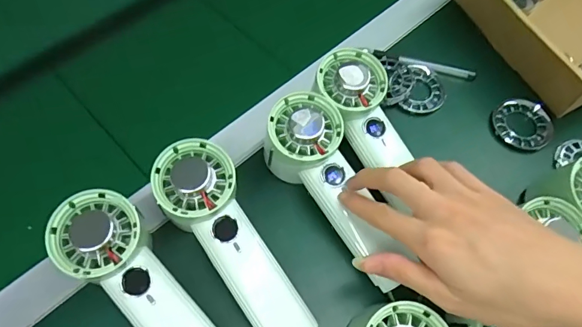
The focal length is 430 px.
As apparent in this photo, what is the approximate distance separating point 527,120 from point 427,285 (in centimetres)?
25.0

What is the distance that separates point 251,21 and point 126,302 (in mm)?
349

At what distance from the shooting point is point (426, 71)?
453 millimetres

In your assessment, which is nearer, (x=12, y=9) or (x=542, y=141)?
(x=542, y=141)

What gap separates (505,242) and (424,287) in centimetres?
5.9

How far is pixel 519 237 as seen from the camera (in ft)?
0.869

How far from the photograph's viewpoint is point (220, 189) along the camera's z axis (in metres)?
0.343

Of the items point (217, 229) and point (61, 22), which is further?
point (61, 22)

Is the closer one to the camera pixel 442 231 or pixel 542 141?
pixel 442 231

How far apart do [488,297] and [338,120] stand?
0.176 metres

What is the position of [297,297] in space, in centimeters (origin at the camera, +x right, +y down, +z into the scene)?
(0.5, 10.3, 33.3)

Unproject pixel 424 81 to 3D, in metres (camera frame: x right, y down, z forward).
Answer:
(0.141, -0.086, 0.455)

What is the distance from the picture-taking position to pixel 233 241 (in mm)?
334

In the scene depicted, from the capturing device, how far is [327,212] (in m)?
0.363

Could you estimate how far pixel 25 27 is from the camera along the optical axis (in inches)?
32.37

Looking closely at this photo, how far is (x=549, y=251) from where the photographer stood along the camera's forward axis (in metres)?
0.256

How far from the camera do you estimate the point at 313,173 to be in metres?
0.363

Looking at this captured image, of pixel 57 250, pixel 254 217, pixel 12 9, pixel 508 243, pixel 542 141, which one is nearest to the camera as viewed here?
pixel 508 243

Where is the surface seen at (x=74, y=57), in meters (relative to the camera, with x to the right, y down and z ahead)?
(-0.229, -0.112, 0.456)

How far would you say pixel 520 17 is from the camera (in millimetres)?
415

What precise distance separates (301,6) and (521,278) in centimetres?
39.9

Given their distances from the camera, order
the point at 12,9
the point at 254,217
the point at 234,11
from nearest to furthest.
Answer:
the point at 254,217 → the point at 234,11 → the point at 12,9

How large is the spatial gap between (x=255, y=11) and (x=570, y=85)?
347 millimetres
